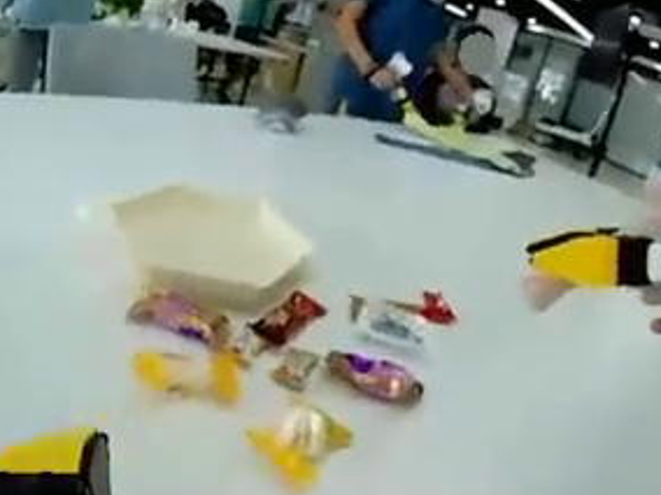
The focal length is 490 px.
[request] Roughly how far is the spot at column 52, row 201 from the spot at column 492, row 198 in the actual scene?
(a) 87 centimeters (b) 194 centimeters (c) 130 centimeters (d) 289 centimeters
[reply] (a) 87 centimeters
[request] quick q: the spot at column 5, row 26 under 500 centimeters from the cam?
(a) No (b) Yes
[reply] (b) Yes
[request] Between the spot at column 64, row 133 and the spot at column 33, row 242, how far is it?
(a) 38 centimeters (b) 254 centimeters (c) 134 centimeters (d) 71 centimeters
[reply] (a) 38 centimeters
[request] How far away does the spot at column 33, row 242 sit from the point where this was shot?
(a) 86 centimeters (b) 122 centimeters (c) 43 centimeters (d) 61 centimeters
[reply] (c) 43 centimeters
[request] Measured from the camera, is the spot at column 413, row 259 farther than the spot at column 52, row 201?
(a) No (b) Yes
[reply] (b) Yes
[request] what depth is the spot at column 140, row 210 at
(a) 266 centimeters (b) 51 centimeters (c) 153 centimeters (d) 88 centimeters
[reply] (b) 51 centimeters
